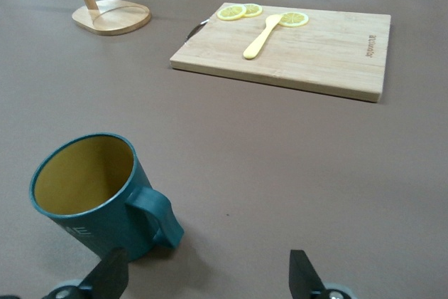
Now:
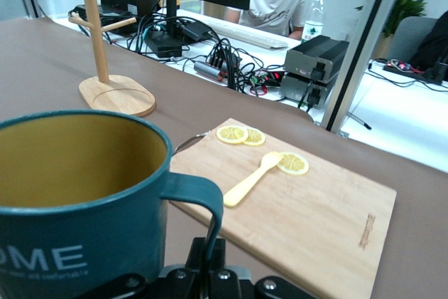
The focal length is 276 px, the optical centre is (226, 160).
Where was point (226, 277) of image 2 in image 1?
on the gripper
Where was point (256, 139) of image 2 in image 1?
[254, 11]
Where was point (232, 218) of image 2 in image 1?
[257, 65]
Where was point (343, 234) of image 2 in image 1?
[352, 52]
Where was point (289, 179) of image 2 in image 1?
[294, 30]
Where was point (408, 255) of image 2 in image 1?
[409, 56]
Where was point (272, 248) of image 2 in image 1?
[297, 74]
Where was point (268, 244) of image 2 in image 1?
[292, 73]
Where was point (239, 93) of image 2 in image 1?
out of view
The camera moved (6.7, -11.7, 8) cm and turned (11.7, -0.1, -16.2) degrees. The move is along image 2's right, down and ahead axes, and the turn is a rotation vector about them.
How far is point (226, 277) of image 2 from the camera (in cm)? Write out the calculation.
Same point in image 1: it moves with the camera, so can't triangulate
Depth ~ 11.7 cm
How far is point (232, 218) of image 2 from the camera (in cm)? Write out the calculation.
Same point in image 1: (257, 65)
Lens distortion: small
Without the rotation = (257, 65) rotated by (-11.7, 0.1, 16.2) degrees = (273, 136)
Shift in y = 136 - 218 = -82 px
Pixels from centre = 136 - 160 = -24 px
Depth = (focal length * move down - pixels from centre * move ahead) / shift = (276 * (-11.7) - (-24) * 8) / (-82) = (-3229.2 - (-192)) / (-82) = -3037.2 / (-82) = 37.0 cm
